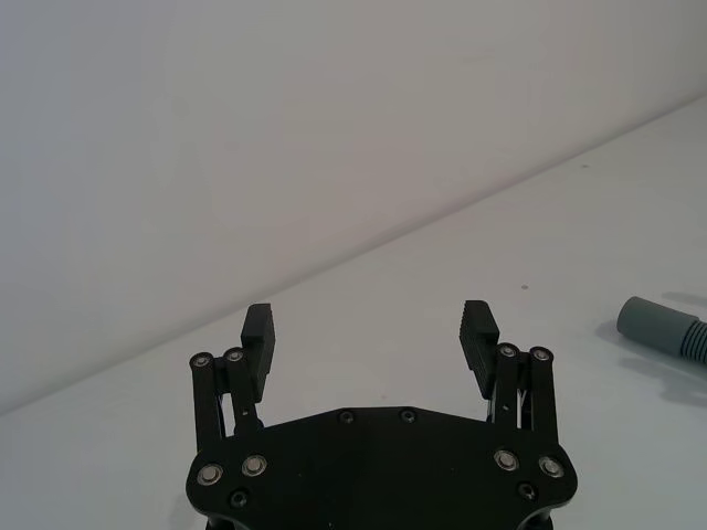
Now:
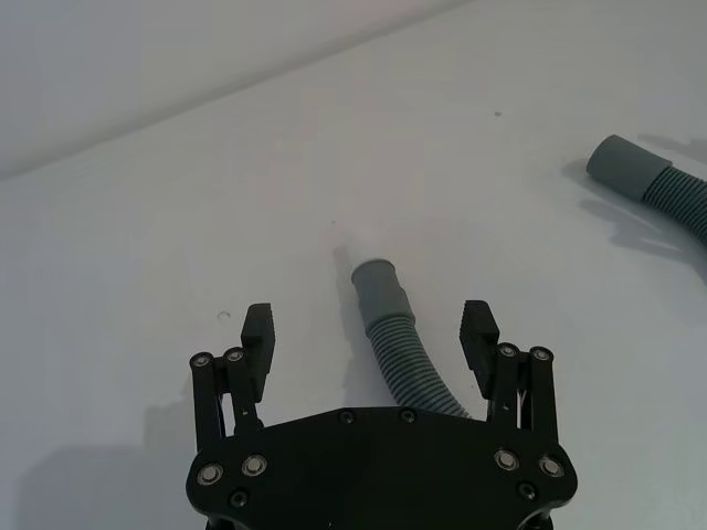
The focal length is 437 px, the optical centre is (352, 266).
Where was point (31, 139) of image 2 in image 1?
[121, 337]
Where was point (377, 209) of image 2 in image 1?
[422, 381]
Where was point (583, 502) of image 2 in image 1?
out of view
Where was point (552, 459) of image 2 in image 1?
on the gripper
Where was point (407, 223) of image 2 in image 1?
[452, 393]
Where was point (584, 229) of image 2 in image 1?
[630, 387]
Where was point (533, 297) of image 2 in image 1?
[591, 462]
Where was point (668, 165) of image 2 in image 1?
[695, 319]
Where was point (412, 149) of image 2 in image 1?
[449, 324]
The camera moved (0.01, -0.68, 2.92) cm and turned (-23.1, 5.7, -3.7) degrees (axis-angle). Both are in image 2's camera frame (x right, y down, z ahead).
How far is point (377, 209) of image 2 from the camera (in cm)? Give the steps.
Match in image 1: (422, 381)
Lens distortion: small
With the camera's turn undone = (422, 381) rotated by (23.1, -5.7, 3.7) degrees = (375, 204)
Parallax in y = 204 - 209 = -5 px, too small to triangulate
Depth ~ 29.4 cm
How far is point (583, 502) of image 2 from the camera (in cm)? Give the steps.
Match in image 1: out of view, so can't triangulate
Depth ~ 19.5 cm
